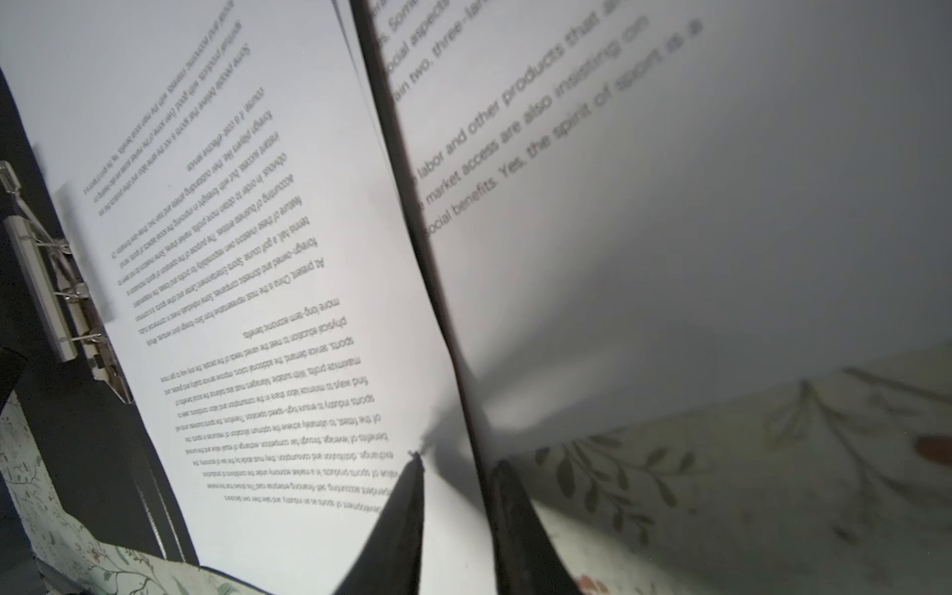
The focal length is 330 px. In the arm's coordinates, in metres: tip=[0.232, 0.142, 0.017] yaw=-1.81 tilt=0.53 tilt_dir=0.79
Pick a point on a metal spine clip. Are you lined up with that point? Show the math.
Metal spine clip: at (67, 298)
Spot straight below the gripper: (465, 465)
Offset right in the picture ≈ -0.226 m
Offset up in the picture ≈ 0.028 m
Picture right, in the arm's axes = (cos(yaw), sin(yaw)) = (cos(-1.81), sin(-1.81)) = (-0.237, -0.972)
Picture up, in the arm's axes = (-sin(yaw), cos(yaw)) = (0.972, -0.237)
Move = offset right × picture right + offset up × picture up = -0.226 × (-0.237, -0.972) + 0.028 × (0.972, -0.237) = (0.081, 0.213) m
New position = tip + move = (0.232, 0.142) + (0.081, 0.213) = (0.313, 0.355) m
Length of the move = √(0.081² + 0.213²) = 0.228 m
Lined up (within 0.02 m)? 0.228 ≥ 0.02, so no
